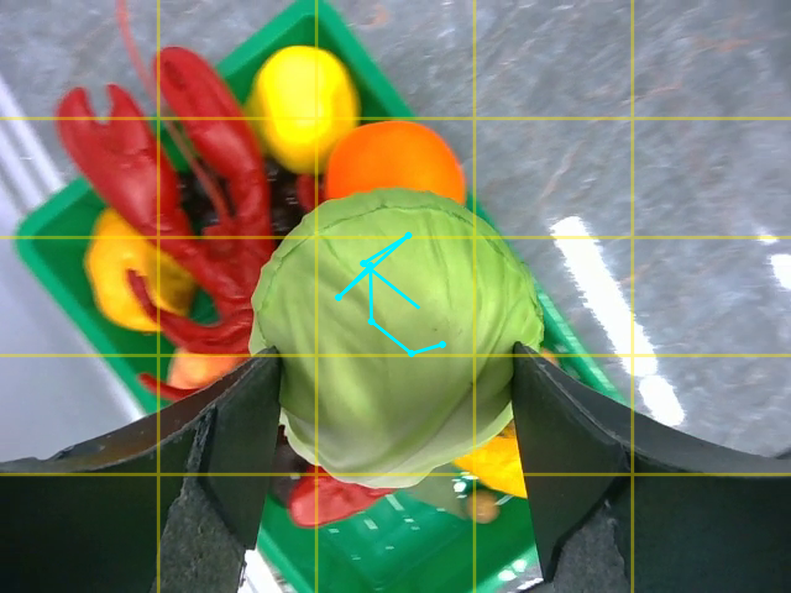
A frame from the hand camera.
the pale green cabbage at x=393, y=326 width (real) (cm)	8.1
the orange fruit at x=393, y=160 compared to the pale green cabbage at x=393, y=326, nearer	pale green cabbage
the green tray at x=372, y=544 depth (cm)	37.5
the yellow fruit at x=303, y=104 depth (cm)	28.4
